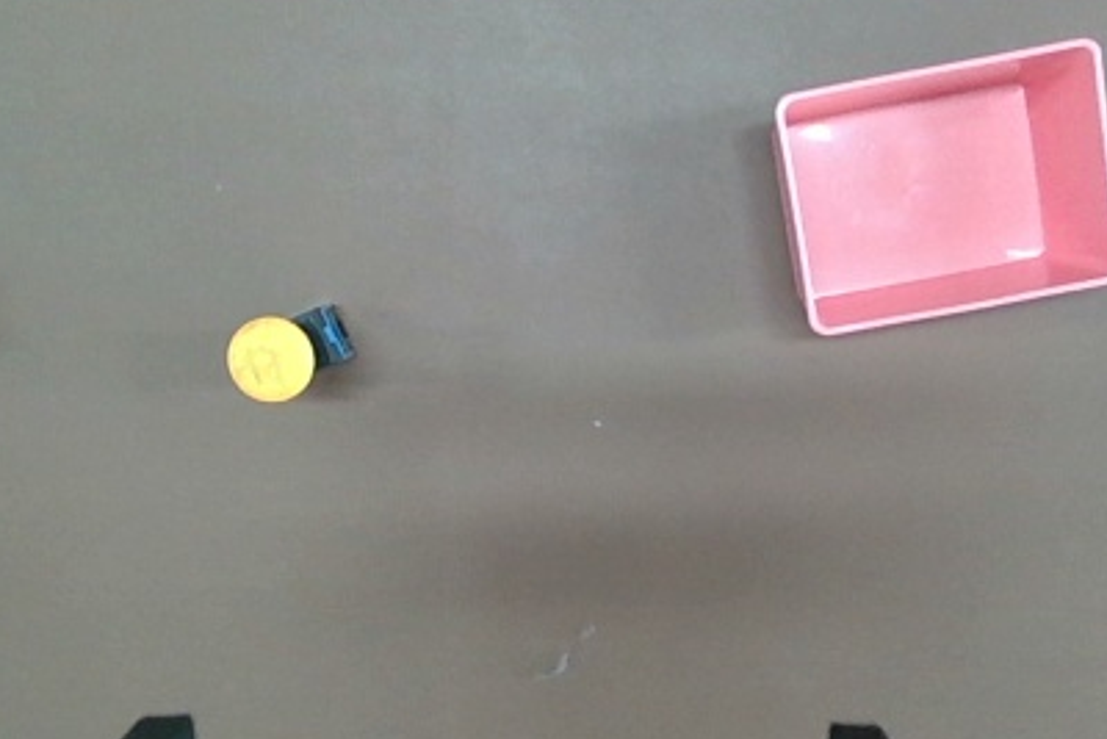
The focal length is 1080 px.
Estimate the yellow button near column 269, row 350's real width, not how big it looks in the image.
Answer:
4.0 cm
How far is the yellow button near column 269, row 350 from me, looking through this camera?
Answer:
48.1 cm
